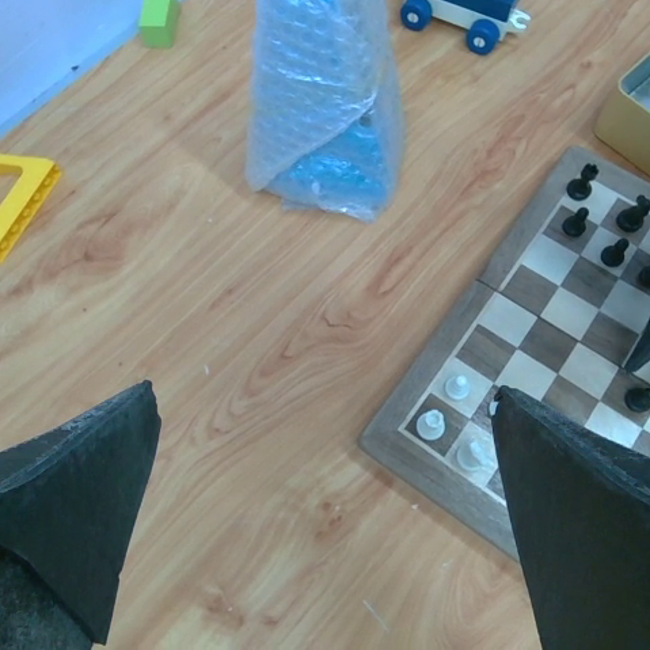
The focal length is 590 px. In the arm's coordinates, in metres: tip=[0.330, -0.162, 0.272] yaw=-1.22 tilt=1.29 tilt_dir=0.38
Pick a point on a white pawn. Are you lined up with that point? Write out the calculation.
White pawn: at (429, 425)
Going straight down, the gripper lands at: (361, 509)
Gap right in the picture ≈ 0.045 m
Gap up in the picture ≈ 0.047 m
Picture right, in the arm's axes = (cos(yaw), sin(yaw)) = (cos(-1.22), sin(-1.22)) = (0.344, -0.939)
Picture up, in the arm's axes = (-sin(yaw), cos(yaw)) = (0.939, 0.344)
Move = gap right × picture right + gap up × picture up = 0.045 × (0.344, -0.939) + 0.047 × (0.939, 0.344) = (0.060, -0.026) m
Target = tip + move = (0.330, -0.162) + (0.060, -0.026) = (0.390, -0.188) m
Distance to move = √(0.060² + (-0.026)²) = 0.065 m
Lined up (within 0.02 m)? 0.065 ≥ 0.02, so no
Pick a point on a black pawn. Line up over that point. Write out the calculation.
Black pawn: at (581, 185)
Going straight down, the gripper lands at: (361, 509)
Gap right in the picture ≈ 0.166 m
Gap up in the picture ≈ 0.224 m
Picture right, in the arm's axes = (cos(yaw), sin(yaw)) = (cos(-1.22), sin(-1.22)) = (0.344, -0.939)
Picture up, in the arm's axes = (-sin(yaw), cos(yaw)) = (0.939, 0.344)
Move = gap right × picture right + gap up × picture up = 0.166 × (0.344, -0.939) + 0.224 × (0.939, 0.344) = (0.267, -0.079) m
Target = tip + move = (0.330, -0.162) + (0.267, -0.079) = (0.597, -0.241) m
Distance to move = √(0.267² + (-0.079)²) = 0.278 m
Lined up before the move (within 0.02 m)? 0.278 ≥ 0.02, so no
